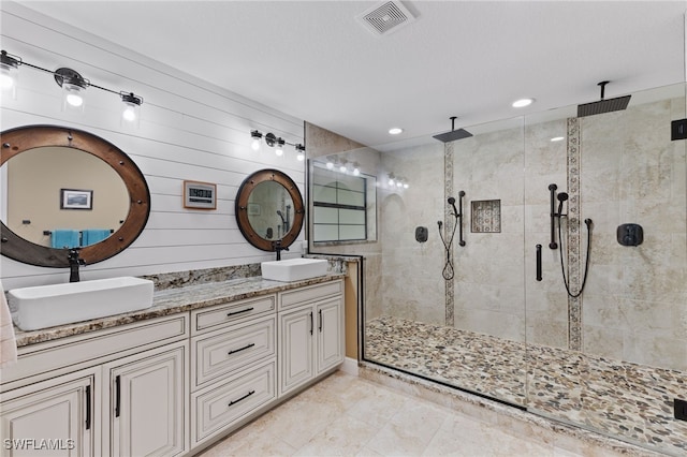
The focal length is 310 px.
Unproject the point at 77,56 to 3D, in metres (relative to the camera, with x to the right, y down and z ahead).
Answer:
(-1.54, -1.00, 1.77)

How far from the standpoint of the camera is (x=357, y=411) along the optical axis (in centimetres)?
221

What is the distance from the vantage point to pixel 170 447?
5.28 feet

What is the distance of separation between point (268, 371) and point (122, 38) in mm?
2317

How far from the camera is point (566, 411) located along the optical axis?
6.61 ft

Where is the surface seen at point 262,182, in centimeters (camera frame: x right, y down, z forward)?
(-73, -41, 276)

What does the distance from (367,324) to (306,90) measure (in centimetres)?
233

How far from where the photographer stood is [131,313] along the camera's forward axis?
4.86 ft

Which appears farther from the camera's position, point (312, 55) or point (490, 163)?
point (490, 163)

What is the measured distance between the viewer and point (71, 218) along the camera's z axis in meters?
1.72

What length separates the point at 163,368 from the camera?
1.59 metres

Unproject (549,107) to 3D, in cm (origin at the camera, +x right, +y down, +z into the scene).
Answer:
(192, -113, 286)

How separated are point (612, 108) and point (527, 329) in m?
2.16

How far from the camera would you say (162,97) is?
211 cm

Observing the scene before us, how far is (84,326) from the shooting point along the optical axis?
1.32 metres

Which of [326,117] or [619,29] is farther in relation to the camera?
[326,117]

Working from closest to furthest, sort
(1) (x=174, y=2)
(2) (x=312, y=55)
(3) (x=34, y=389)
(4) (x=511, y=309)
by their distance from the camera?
(3) (x=34, y=389) → (1) (x=174, y=2) → (2) (x=312, y=55) → (4) (x=511, y=309)

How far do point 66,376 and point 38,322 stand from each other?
253 mm

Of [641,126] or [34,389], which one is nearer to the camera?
[34,389]

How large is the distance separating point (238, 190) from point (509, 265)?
9.15 ft

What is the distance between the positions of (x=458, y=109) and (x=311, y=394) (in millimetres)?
2865

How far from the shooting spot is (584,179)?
2797mm

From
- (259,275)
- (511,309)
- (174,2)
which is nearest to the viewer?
(174,2)
